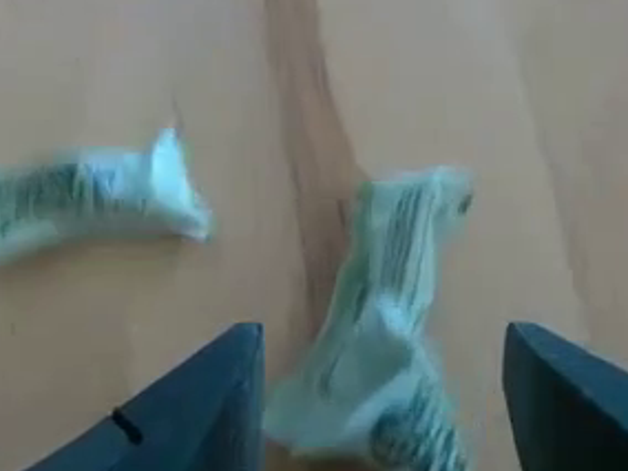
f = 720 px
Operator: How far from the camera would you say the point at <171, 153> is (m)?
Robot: 0.147 m or so.
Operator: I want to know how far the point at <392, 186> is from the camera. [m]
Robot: The depth is 0.139 m.
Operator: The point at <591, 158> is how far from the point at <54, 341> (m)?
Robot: Estimated: 0.118 m.
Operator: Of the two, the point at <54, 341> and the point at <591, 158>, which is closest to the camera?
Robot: The point at <54, 341> is the nearer one.
